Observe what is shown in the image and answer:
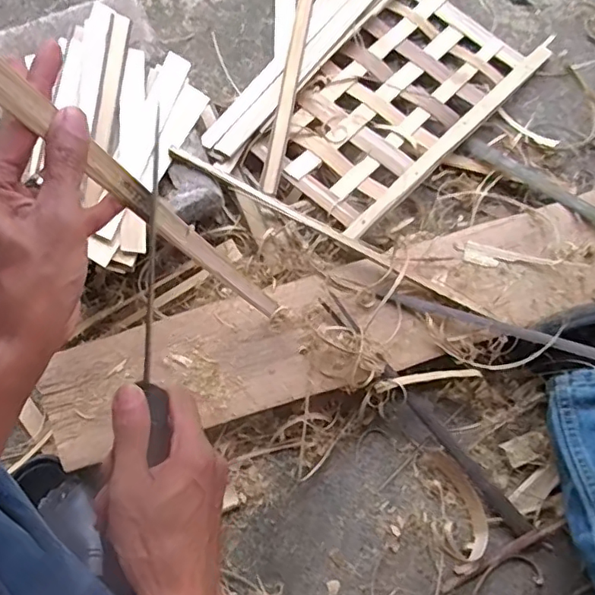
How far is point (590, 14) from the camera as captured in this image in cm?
78.0

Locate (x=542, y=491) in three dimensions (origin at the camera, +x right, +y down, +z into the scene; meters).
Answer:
(0.263, 0.210, 0.607)

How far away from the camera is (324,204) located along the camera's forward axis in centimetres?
64.9

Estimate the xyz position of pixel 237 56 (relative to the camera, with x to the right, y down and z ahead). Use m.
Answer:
(-0.082, -0.321, 0.754)

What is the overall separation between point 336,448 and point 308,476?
4.5 centimetres

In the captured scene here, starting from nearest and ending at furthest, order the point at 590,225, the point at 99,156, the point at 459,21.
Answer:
the point at 99,156
the point at 590,225
the point at 459,21

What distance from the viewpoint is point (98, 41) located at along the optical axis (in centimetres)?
58.8

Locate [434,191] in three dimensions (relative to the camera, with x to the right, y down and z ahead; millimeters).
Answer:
(166, -130, 703)

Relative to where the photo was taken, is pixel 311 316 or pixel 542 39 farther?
pixel 542 39

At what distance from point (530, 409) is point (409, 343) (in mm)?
157

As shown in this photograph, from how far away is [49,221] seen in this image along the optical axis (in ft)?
0.90

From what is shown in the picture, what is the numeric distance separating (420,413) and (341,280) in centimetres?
16.5

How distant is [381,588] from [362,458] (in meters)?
0.13

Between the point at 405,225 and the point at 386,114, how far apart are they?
0.478ft

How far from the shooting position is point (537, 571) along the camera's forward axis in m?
0.59

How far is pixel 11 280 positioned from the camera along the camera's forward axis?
26.4 cm

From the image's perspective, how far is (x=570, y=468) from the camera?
53.5 cm

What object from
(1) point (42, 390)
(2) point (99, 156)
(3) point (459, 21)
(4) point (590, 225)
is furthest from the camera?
(3) point (459, 21)

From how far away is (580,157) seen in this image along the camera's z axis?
2.375 ft

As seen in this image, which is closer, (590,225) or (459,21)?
(590,225)

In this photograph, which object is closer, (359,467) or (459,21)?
(359,467)

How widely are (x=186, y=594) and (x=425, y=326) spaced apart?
386mm

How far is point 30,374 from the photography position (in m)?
0.28
